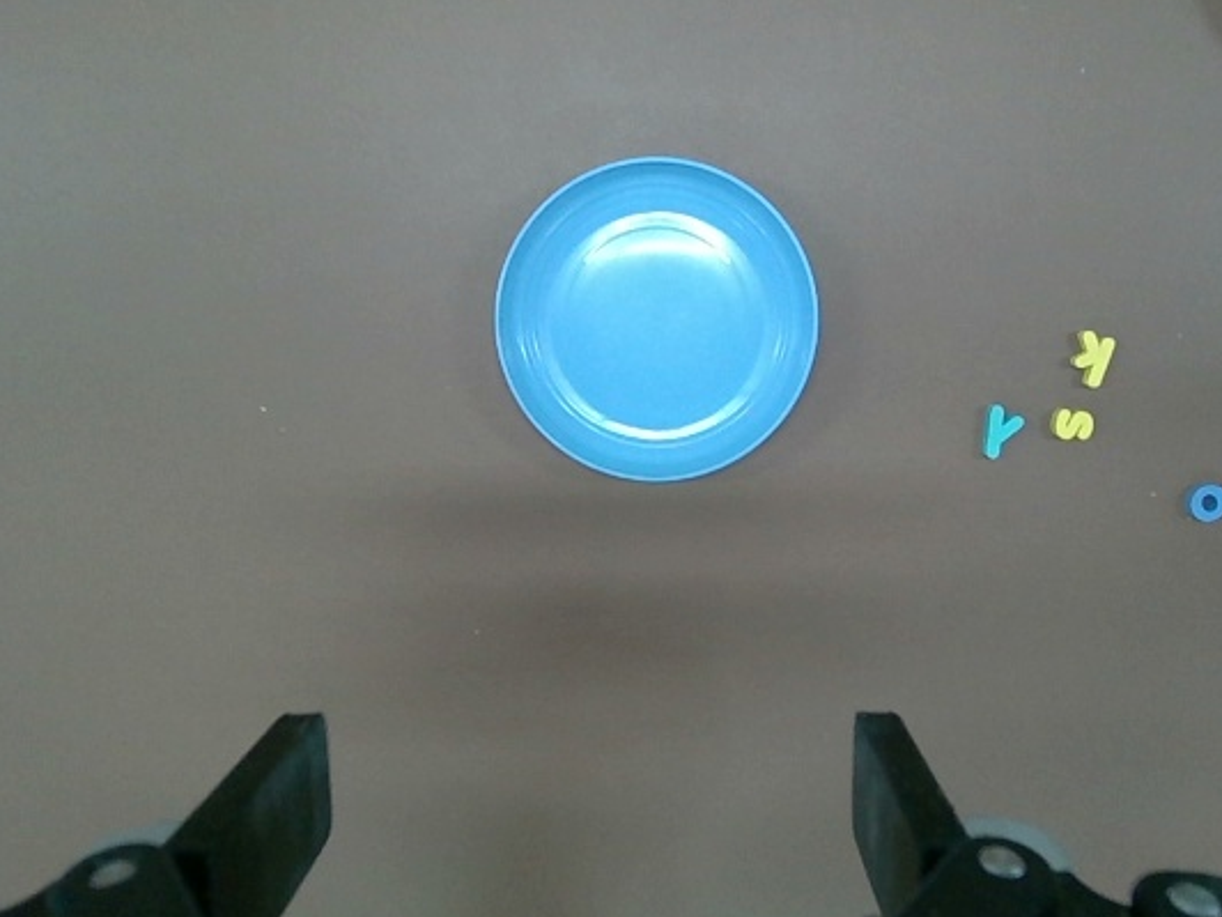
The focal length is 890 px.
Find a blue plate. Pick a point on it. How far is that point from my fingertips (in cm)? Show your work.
Where the fingertips would meet: pixel (594, 732), depth ≈ 16.4 cm
Blue plate: pixel (655, 304), depth ≈ 55.9 cm
Forward = object depth − fingertip depth = 55.9 − 16.4 = 39.5 cm
Right of the fingertips ≈ 1.4 cm
Down from the fingertips ≈ -12.0 cm
Total distance = √(forward² + right² + down²) = √(39.5² + 1.4² + (-12.0)²) = 41.3 cm
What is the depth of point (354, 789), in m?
0.608
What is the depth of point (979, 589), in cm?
59.1
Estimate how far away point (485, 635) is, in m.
0.594
